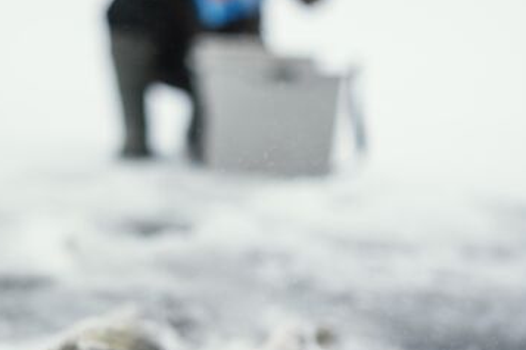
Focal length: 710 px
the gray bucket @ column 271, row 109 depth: 205.2 cm
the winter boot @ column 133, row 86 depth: 237.2 cm
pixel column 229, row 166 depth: 215.9 cm
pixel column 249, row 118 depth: 207.5 cm
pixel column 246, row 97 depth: 203.4 cm
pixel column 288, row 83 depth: 202.8 cm
